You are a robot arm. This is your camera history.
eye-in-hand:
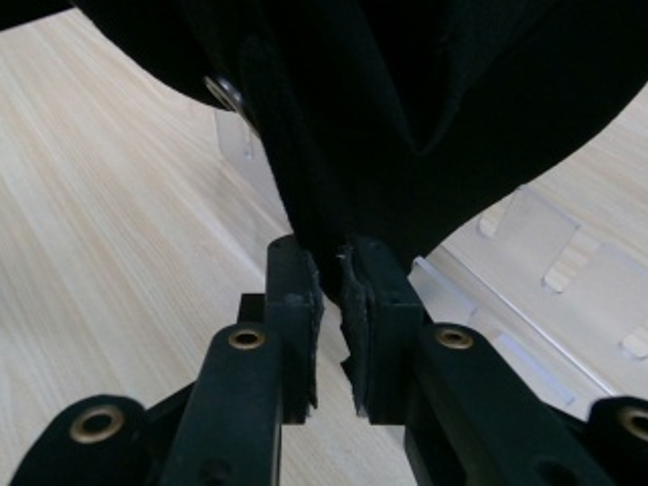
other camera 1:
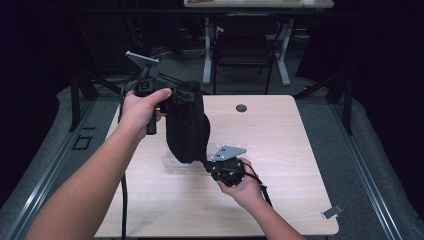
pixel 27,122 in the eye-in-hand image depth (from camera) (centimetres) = 29
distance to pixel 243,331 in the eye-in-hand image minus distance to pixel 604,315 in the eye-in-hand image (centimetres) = -12
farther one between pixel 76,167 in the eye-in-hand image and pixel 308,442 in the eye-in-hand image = pixel 76,167 in the eye-in-hand image
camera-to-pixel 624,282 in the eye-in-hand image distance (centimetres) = 18
